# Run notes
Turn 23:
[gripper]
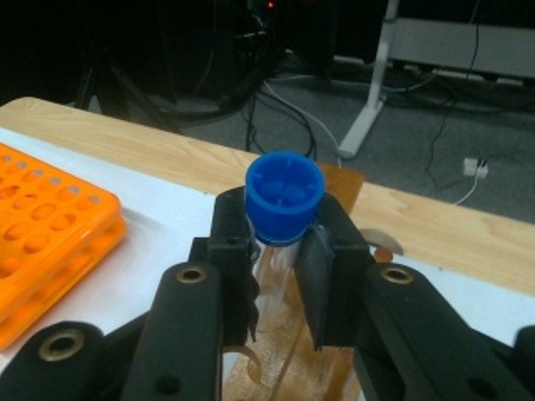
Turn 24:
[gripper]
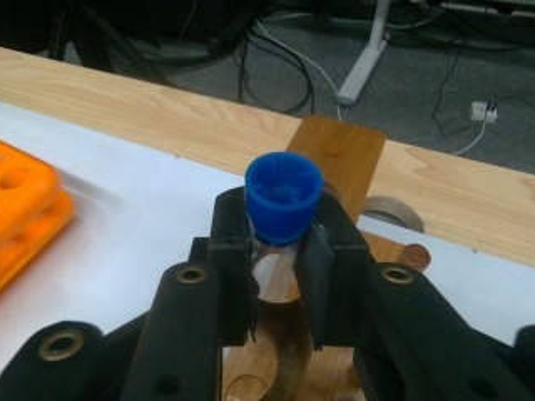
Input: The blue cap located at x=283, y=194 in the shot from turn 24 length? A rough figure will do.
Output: It's 0.02 m long.
